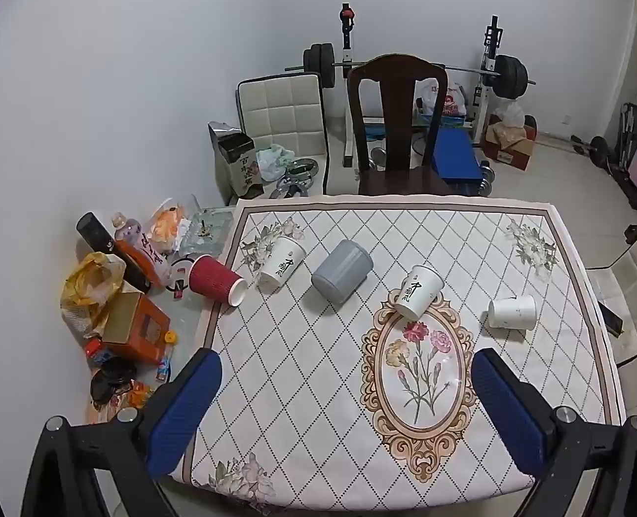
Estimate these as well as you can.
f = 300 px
From the lens, the red ribbed paper cup near (x=214, y=280) is about 59.6 centimeters away.
The depth of point (x=570, y=185) exceeds that of the grey faceted plastic tumbler near (x=341, y=271) by 119.9 centimeters.
Of the plain white speckled cup near (x=511, y=312) and point (x=365, y=103), the lower depth value goes to the plain white speckled cup near (x=511, y=312).
Judging by eye, point (x=569, y=160) is 196.2 centimeters from the camera.
The camera is separated from point (x=573, y=75) by 152.9 centimeters.
The estimated distance from the grey faceted plastic tumbler near (x=341, y=271) to the red ribbed paper cup near (x=214, y=280) is 25.9 centimeters.
